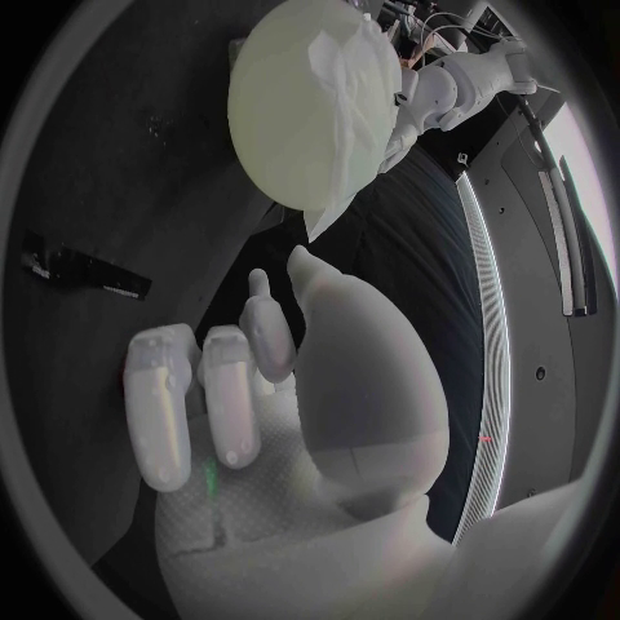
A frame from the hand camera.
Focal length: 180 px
the spot at pixel column 200, row 258 camera distance: 213 millimetres
larger camera distance the spot at pixel column 404, row 268 or the spot at pixel column 426, row 169: The spot at pixel column 426, row 169
the spot at pixel column 153, row 278 depth estimate: 141 millimetres
the spot at pixel column 221, row 264 distance from viewpoint: 275 millimetres
measured depth of the spot at pixel column 459, row 257: 1078 millimetres
3D dist the spot at pixel column 459, row 257 to the spot at pixel column 404, row 268: 790 millimetres
